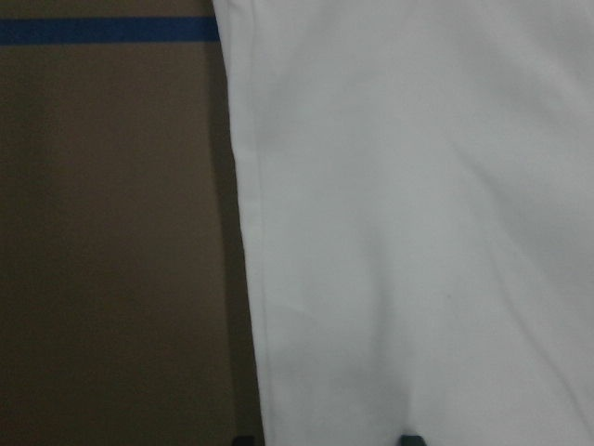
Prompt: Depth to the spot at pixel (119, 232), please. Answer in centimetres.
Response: Maybe 15.7 cm.

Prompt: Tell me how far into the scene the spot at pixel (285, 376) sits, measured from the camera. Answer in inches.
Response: 6.1 in from the camera.

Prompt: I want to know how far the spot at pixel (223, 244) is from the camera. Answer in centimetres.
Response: The spot at pixel (223, 244) sits about 16.1 cm away.

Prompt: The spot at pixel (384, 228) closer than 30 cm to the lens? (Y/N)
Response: Y

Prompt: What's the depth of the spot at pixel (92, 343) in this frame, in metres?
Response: About 0.153 m from the camera.

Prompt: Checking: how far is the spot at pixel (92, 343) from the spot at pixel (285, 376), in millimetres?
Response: My estimate is 70 mm.

